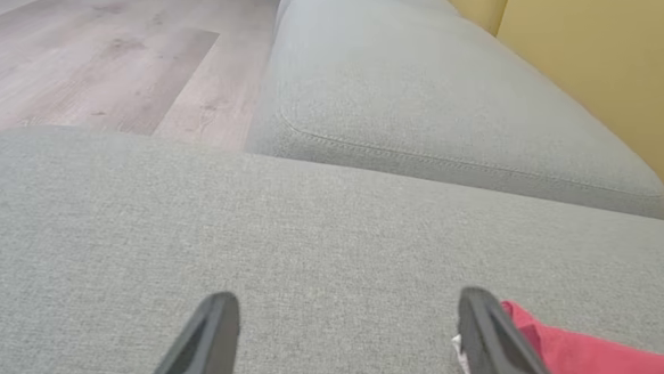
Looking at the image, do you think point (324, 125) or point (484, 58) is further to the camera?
point (484, 58)

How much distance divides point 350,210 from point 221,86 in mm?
1513

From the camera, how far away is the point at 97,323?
0.848ft

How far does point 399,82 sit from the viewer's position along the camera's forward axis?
2.597ft

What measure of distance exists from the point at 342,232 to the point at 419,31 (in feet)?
2.883

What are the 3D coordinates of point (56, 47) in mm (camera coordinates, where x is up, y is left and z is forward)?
(443, 882, 1855)

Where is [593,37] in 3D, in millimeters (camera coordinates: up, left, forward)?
(289, -508, 1106)

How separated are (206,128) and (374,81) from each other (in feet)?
2.637

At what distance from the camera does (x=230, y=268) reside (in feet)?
1.025

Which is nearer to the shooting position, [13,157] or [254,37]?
[13,157]

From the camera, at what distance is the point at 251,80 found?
76.35 inches

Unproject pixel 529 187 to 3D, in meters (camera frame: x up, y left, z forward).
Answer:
(-0.001, -0.243, 0.687)

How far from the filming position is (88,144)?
0.451 meters

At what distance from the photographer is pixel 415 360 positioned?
268 millimetres

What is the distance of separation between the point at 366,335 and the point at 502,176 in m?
0.452

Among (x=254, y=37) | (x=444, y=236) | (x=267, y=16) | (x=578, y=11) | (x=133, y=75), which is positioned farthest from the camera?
(x=267, y=16)

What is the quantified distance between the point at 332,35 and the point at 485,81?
0.282 metres

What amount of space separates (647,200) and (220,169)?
1.845ft

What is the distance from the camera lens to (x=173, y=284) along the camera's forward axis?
0.959ft

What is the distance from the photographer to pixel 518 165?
26.81 inches

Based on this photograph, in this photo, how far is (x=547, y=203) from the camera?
495 mm

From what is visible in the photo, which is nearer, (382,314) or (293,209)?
(382,314)

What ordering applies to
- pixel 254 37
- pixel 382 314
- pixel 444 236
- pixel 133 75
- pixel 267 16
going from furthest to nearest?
pixel 267 16
pixel 254 37
pixel 133 75
pixel 444 236
pixel 382 314
